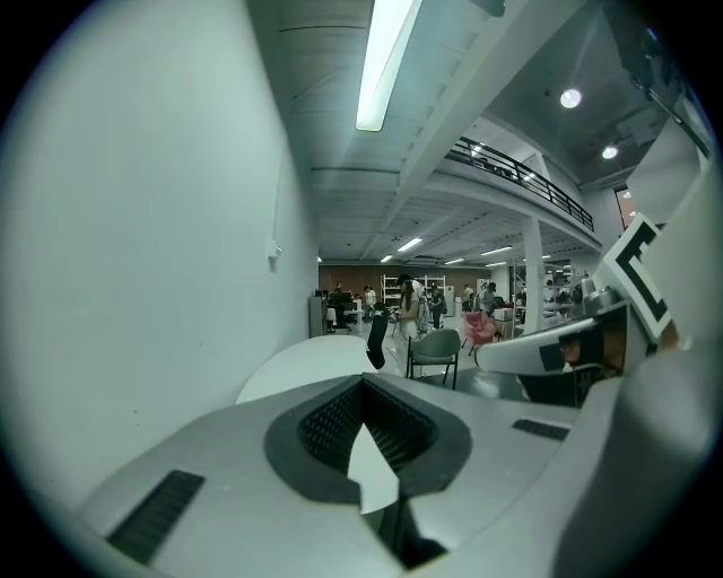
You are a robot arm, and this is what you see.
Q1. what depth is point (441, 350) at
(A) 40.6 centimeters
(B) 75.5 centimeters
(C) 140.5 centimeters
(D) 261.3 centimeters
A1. C

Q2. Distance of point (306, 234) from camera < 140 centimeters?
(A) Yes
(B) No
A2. B

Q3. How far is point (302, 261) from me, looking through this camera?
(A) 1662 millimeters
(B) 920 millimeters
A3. A

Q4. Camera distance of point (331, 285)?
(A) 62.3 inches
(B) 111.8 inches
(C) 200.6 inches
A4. C

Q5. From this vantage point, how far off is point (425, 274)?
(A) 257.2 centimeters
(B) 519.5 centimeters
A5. B

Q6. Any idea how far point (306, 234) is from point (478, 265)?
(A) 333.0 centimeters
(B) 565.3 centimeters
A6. B

